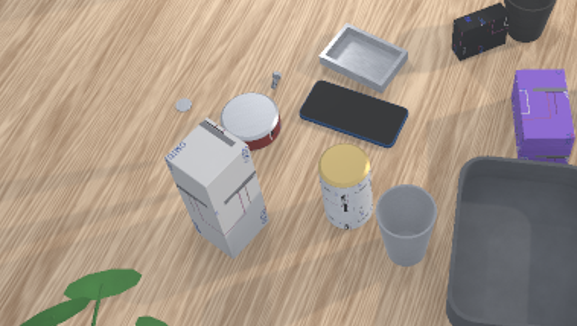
Q1. What's the depth of the tray at (524, 252) in this frame? (in centimeters)
A1. Roughly 111.2 cm.

Q2. Estimate the distance that separates the spot at (283, 244) and the box at (542, 116). (in centimeters)
A2. Roughly 39.4 cm.

Q3. The box at (542, 116) — depth? (in centimeters)
A3. Roughly 114.1 cm.

